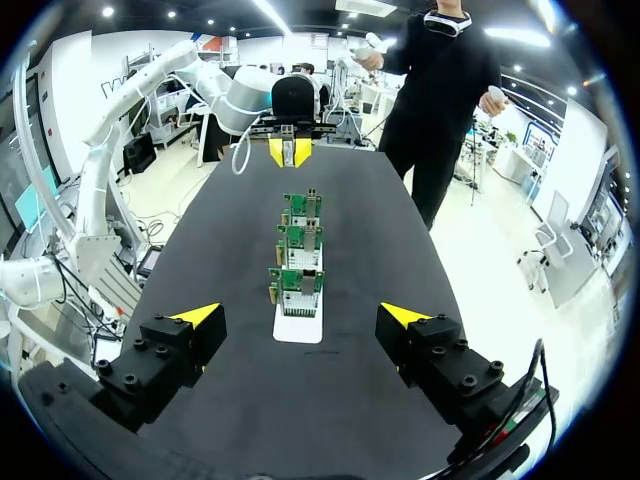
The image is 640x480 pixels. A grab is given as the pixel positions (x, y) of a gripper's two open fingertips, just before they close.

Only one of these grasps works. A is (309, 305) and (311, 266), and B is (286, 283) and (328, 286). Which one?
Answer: A

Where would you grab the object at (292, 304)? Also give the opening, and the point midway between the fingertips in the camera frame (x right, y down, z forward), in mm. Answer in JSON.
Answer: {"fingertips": [[266, 274], [330, 288]], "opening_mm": 81, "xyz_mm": [-13, 59, 254]}

